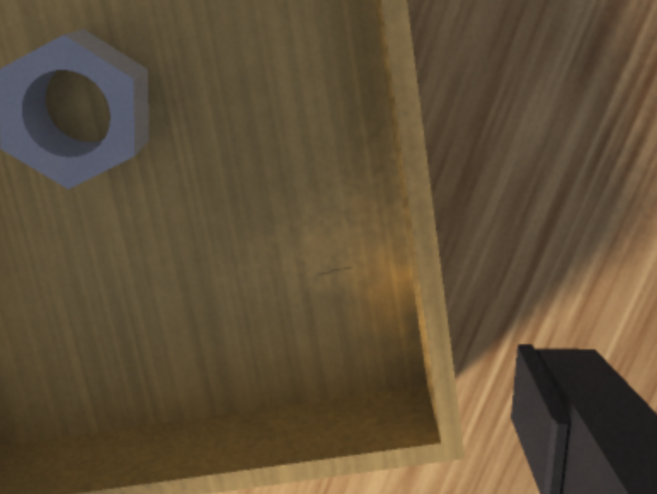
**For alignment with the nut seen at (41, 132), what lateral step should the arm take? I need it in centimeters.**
left 3.2

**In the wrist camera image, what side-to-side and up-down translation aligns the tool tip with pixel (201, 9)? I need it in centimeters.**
left 0.9 and up 4.2

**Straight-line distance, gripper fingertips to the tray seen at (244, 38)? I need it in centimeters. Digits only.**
5.1

